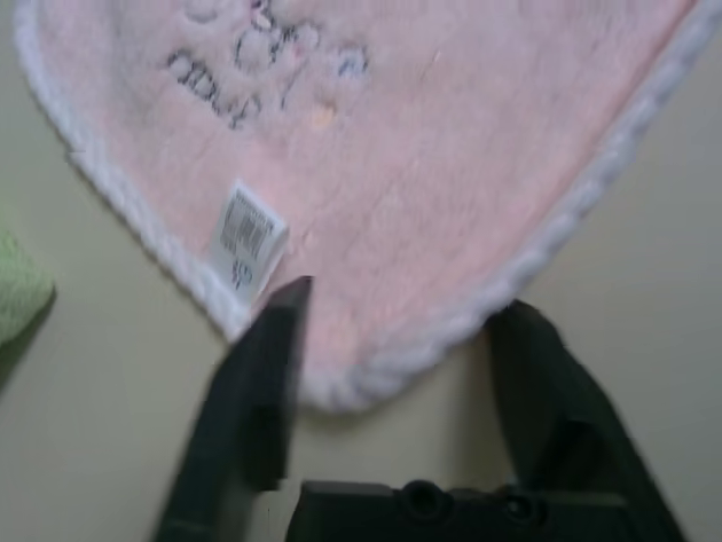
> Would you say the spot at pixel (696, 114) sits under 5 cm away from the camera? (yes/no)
no
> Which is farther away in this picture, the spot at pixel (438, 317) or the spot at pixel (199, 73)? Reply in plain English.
Of the spot at pixel (438, 317) and the spot at pixel (199, 73), the one sitting further away is the spot at pixel (199, 73).
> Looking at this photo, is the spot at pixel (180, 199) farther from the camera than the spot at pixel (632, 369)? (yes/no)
yes
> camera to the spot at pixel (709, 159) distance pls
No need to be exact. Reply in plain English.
Judging by eye, the spot at pixel (709, 159) is 12 cm from the camera.
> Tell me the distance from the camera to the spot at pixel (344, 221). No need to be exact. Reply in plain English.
From where the picture was taken, the spot at pixel (344, 221) is about 14 cm away.
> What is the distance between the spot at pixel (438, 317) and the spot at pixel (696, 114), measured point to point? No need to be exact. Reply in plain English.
The segment joining the spot at pixel (438, 317) and the spot at pixel (696, 114) has a length of 9 cm.
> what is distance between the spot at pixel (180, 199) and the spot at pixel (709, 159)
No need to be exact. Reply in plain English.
Measured in 3D, the distance from the spot at pixel (180, 199) to the spot at pixel (709, 159) is 16 cm.
